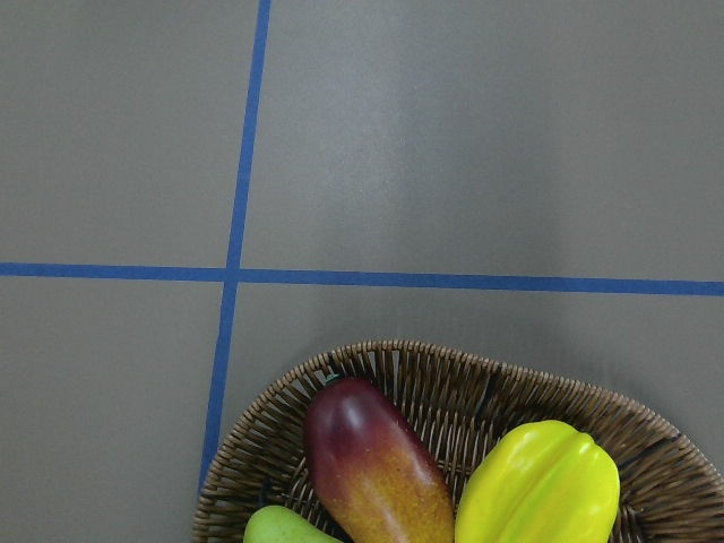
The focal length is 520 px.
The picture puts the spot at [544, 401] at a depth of 31.7 centimeters.
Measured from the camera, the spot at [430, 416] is 33.9 centimeters away.
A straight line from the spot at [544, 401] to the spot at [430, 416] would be 7.2 centimeters long.
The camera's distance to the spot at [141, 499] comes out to 34.6 centimeters.
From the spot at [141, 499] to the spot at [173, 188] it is 22.3 centimeters.
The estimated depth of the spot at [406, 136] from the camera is 40.4 centimeters.
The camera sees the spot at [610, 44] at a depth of 41.5 centimeters.
